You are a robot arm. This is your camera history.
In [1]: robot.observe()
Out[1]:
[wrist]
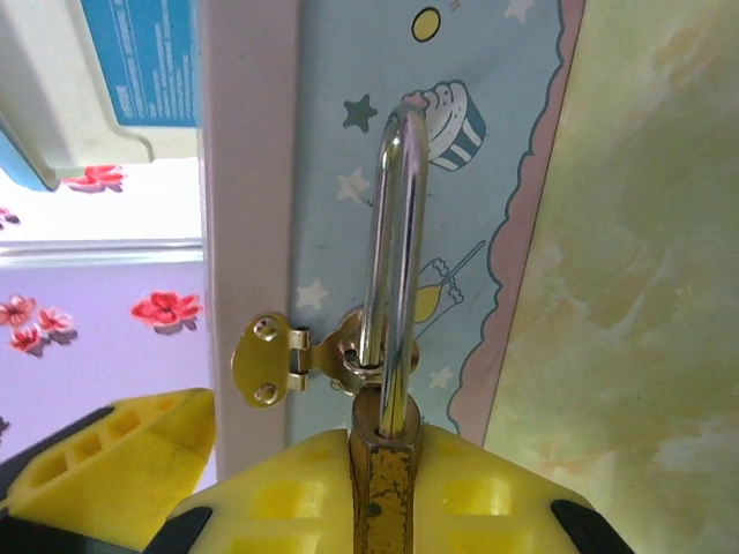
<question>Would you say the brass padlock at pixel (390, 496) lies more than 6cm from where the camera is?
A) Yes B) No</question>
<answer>A) Yes</answer>
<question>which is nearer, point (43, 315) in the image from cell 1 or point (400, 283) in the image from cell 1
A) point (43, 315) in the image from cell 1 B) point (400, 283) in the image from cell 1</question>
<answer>B) point (400, 283) in the image from cell 1</answer>
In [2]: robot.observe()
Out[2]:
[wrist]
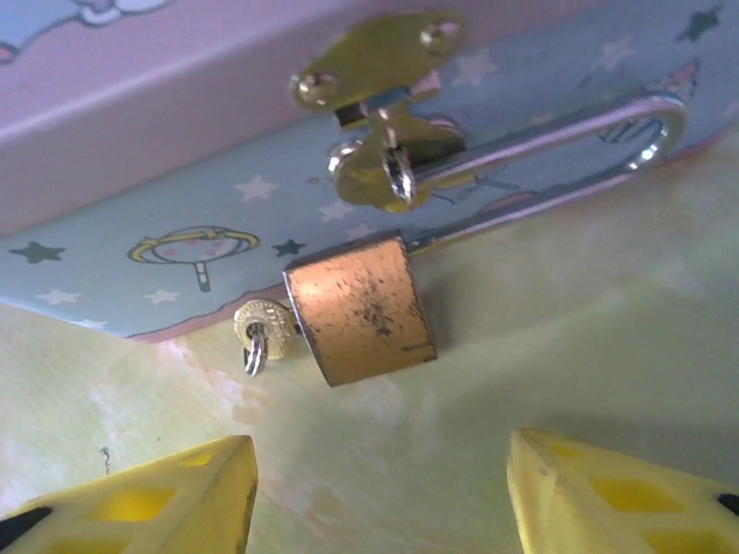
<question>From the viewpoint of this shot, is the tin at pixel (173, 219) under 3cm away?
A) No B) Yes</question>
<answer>A) No</answer>
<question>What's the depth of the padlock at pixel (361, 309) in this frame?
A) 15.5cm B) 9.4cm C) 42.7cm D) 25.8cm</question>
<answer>B) 9.4cm</answer>
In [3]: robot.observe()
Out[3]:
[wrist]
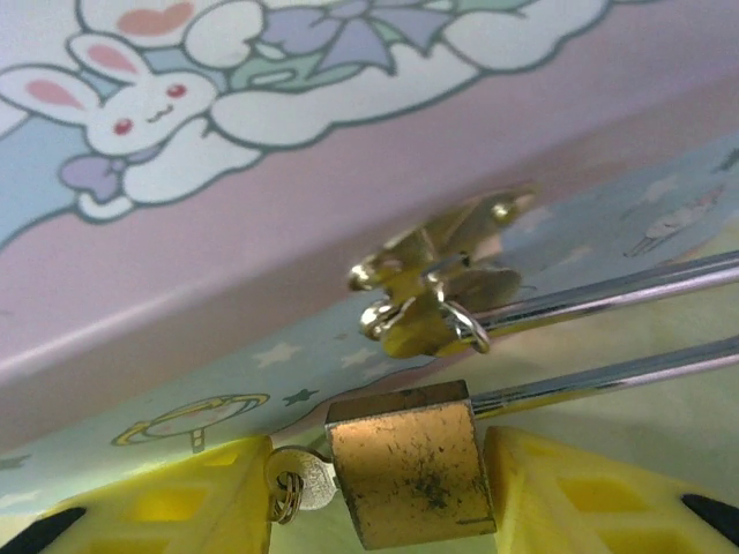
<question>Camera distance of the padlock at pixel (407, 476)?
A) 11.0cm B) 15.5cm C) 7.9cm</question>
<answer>C) 7.9cm</answer>
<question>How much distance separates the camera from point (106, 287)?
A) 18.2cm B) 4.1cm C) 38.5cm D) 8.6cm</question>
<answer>B) 4.1cm</answer>
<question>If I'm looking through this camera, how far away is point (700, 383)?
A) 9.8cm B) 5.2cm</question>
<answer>A) 9.8cm</answer>
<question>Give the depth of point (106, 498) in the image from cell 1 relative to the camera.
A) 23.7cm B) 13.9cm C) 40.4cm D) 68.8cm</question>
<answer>B) 13.9cm</answer>
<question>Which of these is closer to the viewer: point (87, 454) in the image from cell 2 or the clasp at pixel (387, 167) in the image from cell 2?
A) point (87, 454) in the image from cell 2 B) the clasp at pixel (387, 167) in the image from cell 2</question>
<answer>B) the clasp at pixel (387, 167) in the image from cell 2</answer>
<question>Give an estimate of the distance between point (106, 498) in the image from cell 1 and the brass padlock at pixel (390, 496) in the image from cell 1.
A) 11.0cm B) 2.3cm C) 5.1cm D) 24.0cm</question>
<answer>A) 11.0cm</answer>
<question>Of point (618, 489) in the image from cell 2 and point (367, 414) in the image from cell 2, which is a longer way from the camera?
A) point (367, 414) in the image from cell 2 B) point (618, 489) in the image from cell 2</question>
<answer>A) point (367, 414) in the image from cell 2</answer>
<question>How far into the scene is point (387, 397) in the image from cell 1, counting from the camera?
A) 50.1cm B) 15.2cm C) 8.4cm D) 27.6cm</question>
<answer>C) 8.4cm</answer>
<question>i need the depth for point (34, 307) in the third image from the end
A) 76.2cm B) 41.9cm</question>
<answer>A) 76.2cm</answer>
